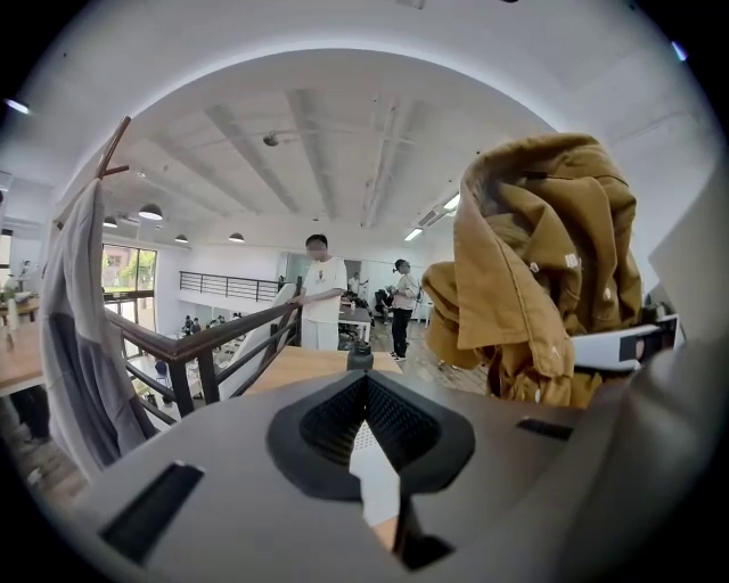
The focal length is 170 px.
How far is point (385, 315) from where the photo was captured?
5.736 m

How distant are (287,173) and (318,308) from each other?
3.707 meters

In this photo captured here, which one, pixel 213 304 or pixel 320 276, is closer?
pixel 320 276

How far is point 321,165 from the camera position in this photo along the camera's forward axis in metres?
3.114

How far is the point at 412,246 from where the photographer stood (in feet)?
21.053

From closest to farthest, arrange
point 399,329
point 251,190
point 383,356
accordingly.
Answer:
1. point 383,356
2. point 399,329
3. point 251,190

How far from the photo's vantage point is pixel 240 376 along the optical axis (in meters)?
2.525

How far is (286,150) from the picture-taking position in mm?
2646

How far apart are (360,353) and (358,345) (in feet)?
0.139

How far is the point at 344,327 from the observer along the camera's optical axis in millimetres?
4101

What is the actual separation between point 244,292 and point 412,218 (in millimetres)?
6668

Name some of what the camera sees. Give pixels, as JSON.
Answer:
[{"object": "jacket", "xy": [534, 272]}, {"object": "white basket", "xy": [371, 456]}]

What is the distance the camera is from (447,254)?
5.658 m

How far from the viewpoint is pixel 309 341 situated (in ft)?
5.507

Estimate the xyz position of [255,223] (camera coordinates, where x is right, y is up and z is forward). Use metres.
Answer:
(-4.088, 2.449, 5.633)

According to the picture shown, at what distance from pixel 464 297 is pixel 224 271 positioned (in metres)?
7.859

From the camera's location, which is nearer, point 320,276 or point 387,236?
point 320,276

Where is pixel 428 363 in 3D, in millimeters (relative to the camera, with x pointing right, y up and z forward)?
(1136, -1327, 2765)
